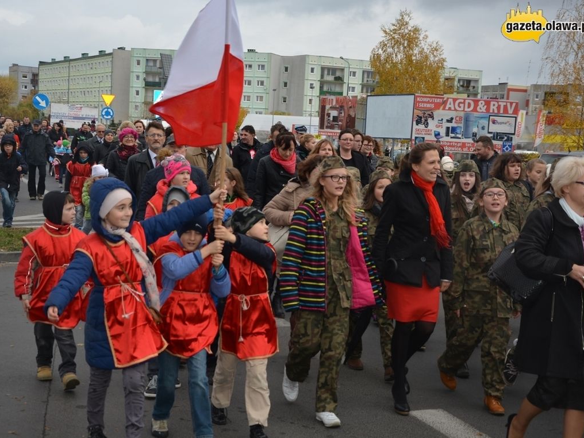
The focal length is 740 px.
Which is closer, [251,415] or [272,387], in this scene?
[251,415]

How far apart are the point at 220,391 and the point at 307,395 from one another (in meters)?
1.10

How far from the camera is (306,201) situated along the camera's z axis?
5.47 metres

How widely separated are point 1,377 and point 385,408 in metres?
3.13

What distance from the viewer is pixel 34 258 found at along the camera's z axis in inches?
228

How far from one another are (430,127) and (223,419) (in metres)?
24.5

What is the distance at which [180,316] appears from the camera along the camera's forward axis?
4674mm

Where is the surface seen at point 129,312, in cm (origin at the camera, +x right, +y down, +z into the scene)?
(-96, 55, 437)

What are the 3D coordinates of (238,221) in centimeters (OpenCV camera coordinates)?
(-35, 1, 476)

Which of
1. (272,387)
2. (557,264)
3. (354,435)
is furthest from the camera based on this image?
(272,387)

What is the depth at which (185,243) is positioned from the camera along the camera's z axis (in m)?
4.74

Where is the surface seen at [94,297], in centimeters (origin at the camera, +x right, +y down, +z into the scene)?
(-118, 47, 441)

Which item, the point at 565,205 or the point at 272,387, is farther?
the point at 272,387

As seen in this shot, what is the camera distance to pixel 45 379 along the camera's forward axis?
19.8 ft

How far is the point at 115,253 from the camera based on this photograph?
440 centimetres

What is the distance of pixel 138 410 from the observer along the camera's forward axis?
14.4 feet

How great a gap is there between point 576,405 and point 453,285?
6.36 feet

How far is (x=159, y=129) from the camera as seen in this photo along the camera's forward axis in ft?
28.9

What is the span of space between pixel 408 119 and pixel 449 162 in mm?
18333

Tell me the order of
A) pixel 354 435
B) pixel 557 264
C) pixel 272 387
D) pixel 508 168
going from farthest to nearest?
pixel 508 168 > pixel 272 387 > pixel 354 435 > pixel 557 264

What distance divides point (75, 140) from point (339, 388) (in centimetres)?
1680

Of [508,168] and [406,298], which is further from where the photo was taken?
[508,168]

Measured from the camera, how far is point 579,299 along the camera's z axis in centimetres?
436
